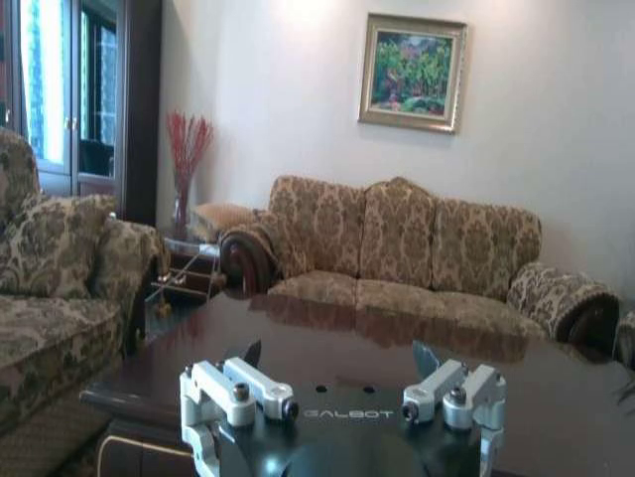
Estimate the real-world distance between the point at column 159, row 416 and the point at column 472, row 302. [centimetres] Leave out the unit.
191.6
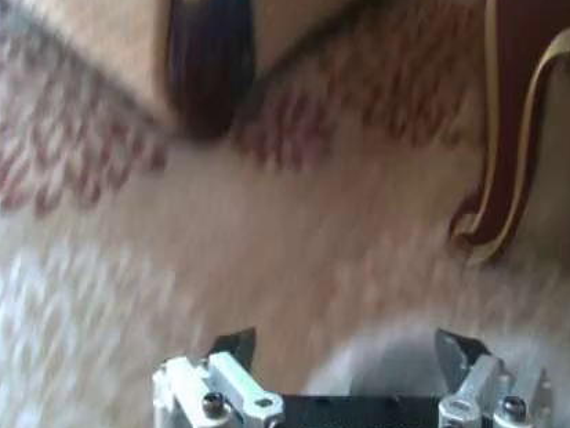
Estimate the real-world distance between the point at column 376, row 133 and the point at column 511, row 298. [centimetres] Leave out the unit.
36.4
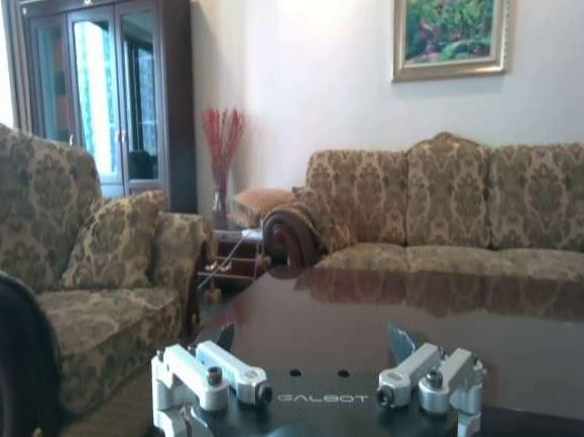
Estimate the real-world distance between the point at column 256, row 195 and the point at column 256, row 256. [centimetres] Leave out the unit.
51.1
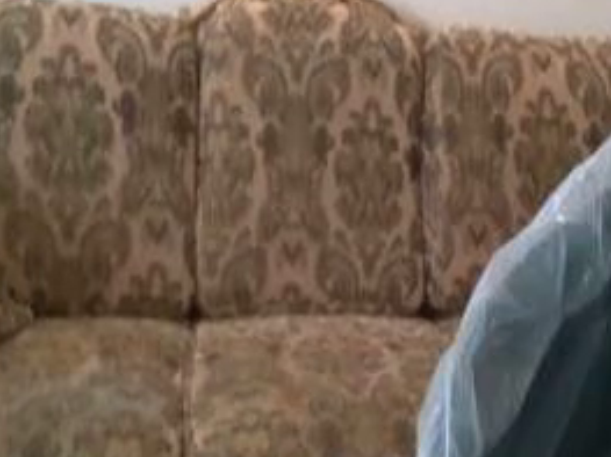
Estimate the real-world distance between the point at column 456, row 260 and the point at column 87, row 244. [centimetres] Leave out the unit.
83.0
